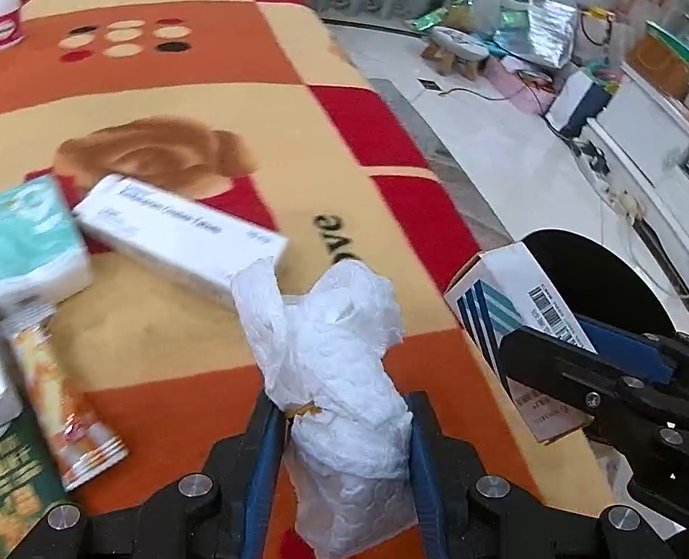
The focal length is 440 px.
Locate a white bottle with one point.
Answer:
(1,7)

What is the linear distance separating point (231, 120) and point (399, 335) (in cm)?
25.9

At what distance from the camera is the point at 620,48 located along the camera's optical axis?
148.8 cm

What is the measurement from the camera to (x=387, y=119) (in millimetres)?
372

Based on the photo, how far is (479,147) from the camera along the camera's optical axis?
54.25 inches

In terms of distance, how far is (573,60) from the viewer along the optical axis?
5.459 feet

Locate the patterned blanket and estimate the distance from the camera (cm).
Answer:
[176, 115], 30.6 cm

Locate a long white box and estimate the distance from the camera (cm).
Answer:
[180, 237], 21.2 cm

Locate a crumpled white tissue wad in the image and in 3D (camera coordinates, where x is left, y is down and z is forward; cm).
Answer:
[338,374], at (0.1, 2.2, 10.1)

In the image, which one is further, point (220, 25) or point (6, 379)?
point (220, 25)

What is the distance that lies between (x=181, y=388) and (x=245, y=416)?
0.105 feet

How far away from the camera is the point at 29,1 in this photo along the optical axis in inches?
16.63

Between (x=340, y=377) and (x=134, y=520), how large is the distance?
0.055 meters

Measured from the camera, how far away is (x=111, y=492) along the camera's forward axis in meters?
0.147

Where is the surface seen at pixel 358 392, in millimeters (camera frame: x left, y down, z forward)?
(-3, 26, 99)

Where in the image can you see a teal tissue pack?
(32,241)

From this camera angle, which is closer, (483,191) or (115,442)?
(115,442)

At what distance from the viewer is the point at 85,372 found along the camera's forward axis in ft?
0.575

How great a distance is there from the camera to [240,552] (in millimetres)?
64

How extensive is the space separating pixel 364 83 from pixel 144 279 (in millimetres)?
300

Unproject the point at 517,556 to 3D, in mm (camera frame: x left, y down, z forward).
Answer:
(-28, 44, 57)

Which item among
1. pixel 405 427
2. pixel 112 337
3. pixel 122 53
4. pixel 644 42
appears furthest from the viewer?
pixel 644 42
